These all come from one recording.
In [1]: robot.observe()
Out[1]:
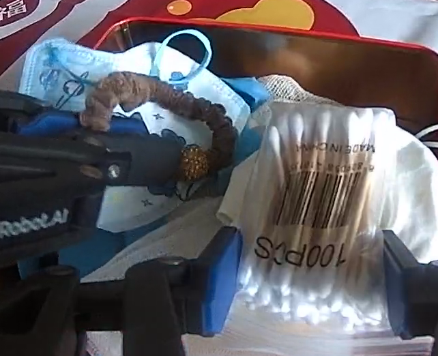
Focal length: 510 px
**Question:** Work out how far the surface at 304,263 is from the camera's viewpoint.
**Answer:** 13 cm.

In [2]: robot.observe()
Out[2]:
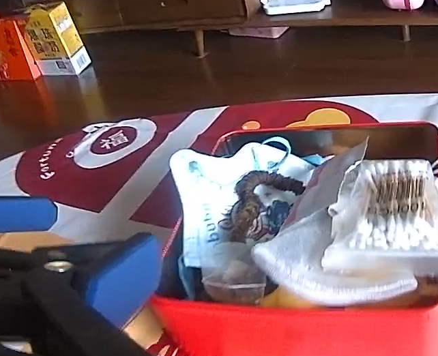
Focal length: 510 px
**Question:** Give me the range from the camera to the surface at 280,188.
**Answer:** 37 cm.

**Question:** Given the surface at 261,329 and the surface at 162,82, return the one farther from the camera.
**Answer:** The surface at 162,82.

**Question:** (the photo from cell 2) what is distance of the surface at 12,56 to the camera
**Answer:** 228 cm.

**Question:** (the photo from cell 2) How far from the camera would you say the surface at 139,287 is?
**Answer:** 12 cm.

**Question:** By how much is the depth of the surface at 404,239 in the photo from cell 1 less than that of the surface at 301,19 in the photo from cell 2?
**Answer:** 154 cm.

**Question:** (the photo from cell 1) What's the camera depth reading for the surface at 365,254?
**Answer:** 13 cm.

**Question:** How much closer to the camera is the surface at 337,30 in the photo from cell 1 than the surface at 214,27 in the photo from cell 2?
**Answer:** 148 cm.

